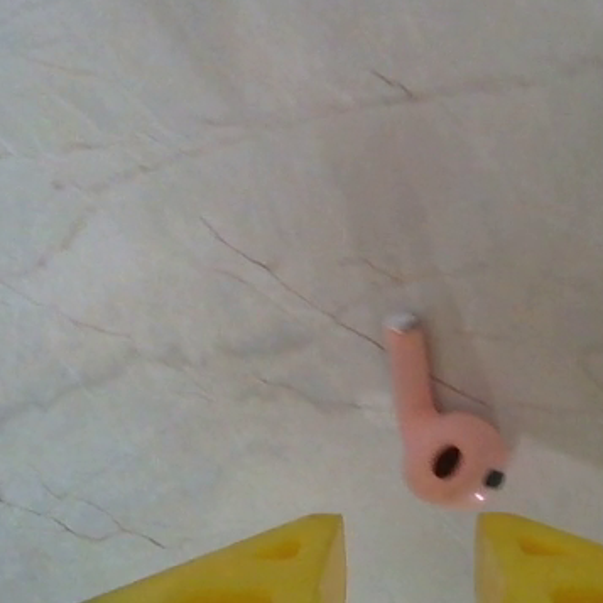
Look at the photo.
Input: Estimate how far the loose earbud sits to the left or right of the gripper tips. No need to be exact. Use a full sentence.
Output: Measured sideways from the fingers, the position of the loose earbud is 5 mm to the right.
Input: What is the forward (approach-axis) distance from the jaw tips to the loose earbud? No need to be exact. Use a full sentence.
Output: The axial distance from the jaws to the loose earbud is 20 mm.
